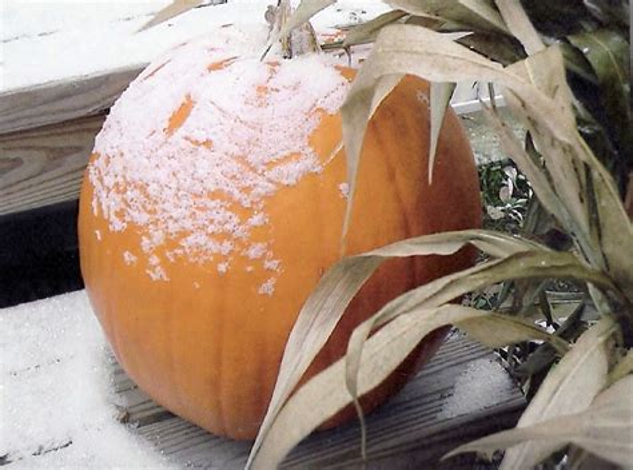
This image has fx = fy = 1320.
From the image, the width of the pumpkin seen at (251,222) is estimated at 32.4 centimetres.
Looking through the camera, the dried corn leaf seen at (466,285) is about 93.2 centimetres away.
